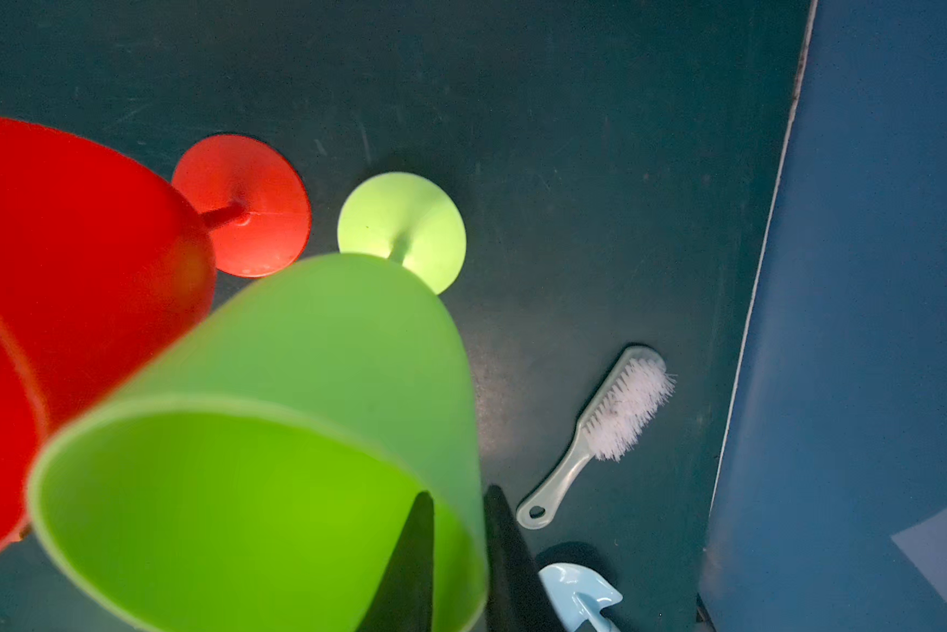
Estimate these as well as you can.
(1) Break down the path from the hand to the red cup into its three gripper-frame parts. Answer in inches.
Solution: Left 2.9 in / up 2.6 in / forward 0.1 in
